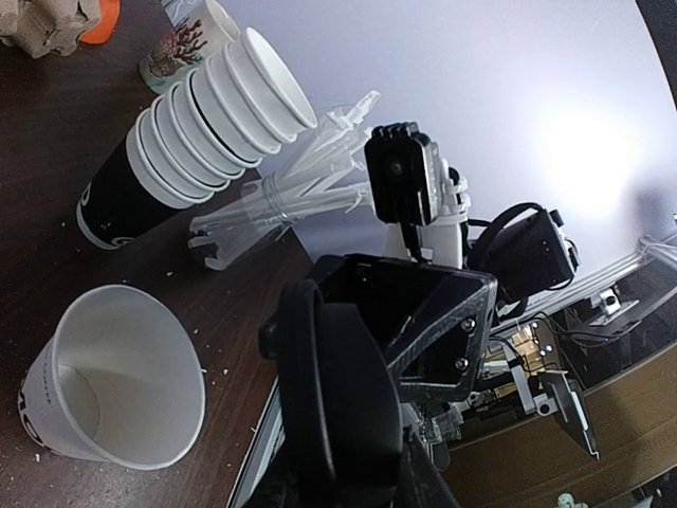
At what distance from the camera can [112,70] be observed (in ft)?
1.122

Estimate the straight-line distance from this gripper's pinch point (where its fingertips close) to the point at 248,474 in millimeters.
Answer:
276

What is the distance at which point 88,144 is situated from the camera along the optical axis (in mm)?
278

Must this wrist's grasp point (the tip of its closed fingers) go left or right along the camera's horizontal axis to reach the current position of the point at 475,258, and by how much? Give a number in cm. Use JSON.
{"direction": "right", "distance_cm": 9.5}

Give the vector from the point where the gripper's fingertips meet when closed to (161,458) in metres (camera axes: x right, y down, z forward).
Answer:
(-0.087, 0.037, 0.038)

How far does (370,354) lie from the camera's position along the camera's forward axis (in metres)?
0.085

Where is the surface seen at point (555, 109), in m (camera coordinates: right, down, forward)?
(0.424, -0.317, 0.598)

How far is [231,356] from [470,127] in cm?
58.7

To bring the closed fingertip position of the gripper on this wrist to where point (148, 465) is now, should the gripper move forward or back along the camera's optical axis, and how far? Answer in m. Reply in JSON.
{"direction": "forward", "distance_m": 0.026}

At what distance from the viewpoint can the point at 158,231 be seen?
1.118 ft

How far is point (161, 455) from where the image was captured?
0.135m

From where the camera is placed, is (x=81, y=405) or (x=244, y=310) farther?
(x=244, y=310)

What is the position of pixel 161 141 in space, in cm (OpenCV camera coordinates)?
(-12.1, -7.9, 19.9)

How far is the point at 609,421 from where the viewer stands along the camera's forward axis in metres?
2.037

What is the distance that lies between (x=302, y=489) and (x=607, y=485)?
3.150m

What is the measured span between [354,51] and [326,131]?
0.409 m

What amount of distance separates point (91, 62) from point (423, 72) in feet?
1.835

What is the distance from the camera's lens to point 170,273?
0.334m

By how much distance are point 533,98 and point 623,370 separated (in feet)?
9.304

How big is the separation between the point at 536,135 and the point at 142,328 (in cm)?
73.5

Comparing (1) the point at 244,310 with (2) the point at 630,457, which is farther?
(2) the point at 630,457

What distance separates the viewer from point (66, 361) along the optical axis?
0.611 feet

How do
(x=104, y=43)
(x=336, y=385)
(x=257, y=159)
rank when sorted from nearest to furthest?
1. (x=336, y=385)
2. (x=257, y=159)
3. (x=104, y=43)

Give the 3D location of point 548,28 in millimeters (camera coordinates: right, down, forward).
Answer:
(403, -476, 531)

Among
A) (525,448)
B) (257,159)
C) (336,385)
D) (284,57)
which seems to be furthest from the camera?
(525,448)

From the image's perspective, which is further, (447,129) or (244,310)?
(447,129)

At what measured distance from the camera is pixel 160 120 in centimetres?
19.9
